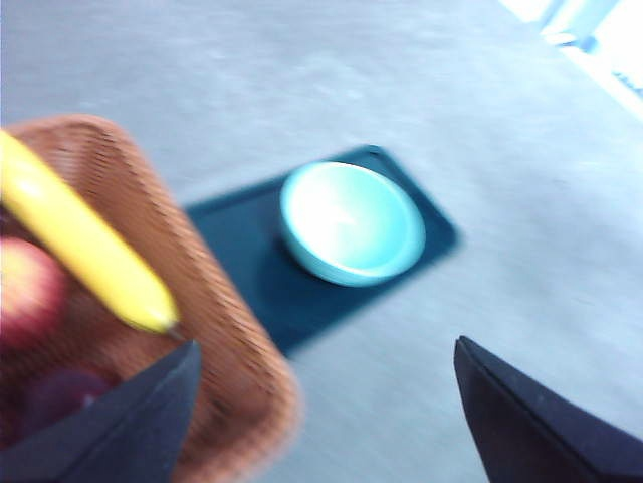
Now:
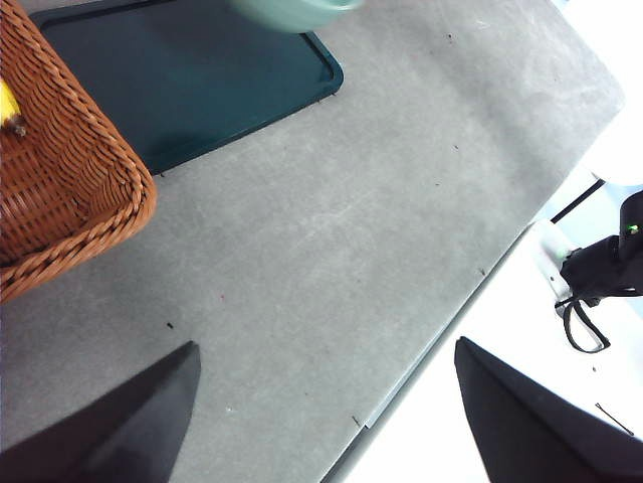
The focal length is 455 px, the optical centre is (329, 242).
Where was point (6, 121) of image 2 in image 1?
[163, 328]
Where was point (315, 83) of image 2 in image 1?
[434, 246]
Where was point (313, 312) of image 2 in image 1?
out of view
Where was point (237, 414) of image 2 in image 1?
out of view
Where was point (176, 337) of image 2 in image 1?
out of view
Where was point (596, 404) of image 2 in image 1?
out of view
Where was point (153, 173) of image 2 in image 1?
[286, 360]
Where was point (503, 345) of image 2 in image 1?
out of view
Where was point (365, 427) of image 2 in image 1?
out of view
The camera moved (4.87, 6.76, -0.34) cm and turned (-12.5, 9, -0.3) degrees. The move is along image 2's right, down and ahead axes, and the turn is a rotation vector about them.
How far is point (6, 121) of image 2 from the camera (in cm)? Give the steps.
In image 1: (163, 328)
Lens distortion: small
Corrected for the turn = (163, 328) rotated by (12.5, -9, 0.3) degrees = (80, 229)
Shift in y = 229 - 121 = 108 px
Pixels from centre = 229 - 242 = -13 px
Depth = (focal length * move down - pixels from centre * move ahead) / shift = (455 * 6.76 - (-13) * (-0.34)) / 108 = (3075.8 - 4.42) / 108 = 3071.38 / 108 = 28.4 cm
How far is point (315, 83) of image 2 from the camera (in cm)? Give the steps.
In image 1: (434, 246)
Lens distortion: small
Corrected for the turn = (434, 246) rotated by (12.5, -9, 0.3) degrees = (362, 147)
Shift in y = 147 - 83 = 64 px
Pixels from centre = 147 - 242 = -95 px
Depth = (focal length * move down - pixels from centre * move ahead) / shift = (455 * 6.76 - (-95) * (-0.34)) / 64 = (3075.8 - 32.3) / 64 = 3043.5 / 64 = 47.6 cm
